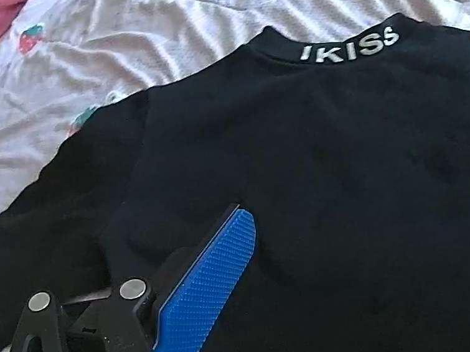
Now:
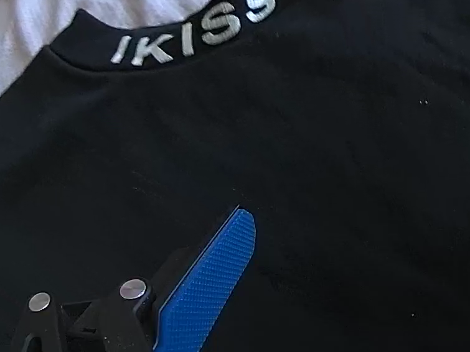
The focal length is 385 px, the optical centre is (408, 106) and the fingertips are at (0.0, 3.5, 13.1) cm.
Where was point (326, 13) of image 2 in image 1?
[427, 43]
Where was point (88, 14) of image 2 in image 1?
[274, 30]
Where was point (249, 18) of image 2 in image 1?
[386, 43]
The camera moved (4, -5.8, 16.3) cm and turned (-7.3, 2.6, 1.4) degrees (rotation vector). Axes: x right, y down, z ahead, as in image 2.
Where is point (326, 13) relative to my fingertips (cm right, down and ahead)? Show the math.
Match in image 1: (427, 43)
Lens distortion: small
Without the rotation = (427, 43) rotated by (7.3, -2.6, -1.4) degrees = (408, -9)
Shift in x = 408 − 326 = 82 px
Pixels from centre = 408 − 408 = 0 px
Depth = (focal length × move right − pixels from centre × move ahead) ÷ shift = (385 × 4 − 0 × 16.3) ÷ 82 = (1540 − 0) ÷ 82 = 1540 ÷ 82 = 18.8 cm
Right of the camera ≈ -4.1 cm
Down from the camera ≈ -4.7 cm
Offset = (right, down, depth) − fingertips = (-4.1, -4.7, 18.8) − (0.0, 3.5, 13.1) = (-4.1, -8.2, 5.7) cm
Between the fingers? no
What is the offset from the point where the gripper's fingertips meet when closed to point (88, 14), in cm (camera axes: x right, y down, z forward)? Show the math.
Match in image 1: (274, 30)
Lens distortion: too large to triangulate
Depth ≈ 15.7 cm
Right of the camera ≈ -18.2 cm
Down from the camera ≈ -5.2 cm
Offset = (right, down, depth) − fingertips = (-18.2, -5.2, 15.7) − (0.0, 3.5, 13.1) = (-18.2, -8.7, 2.6) cm
Between the fingers? no
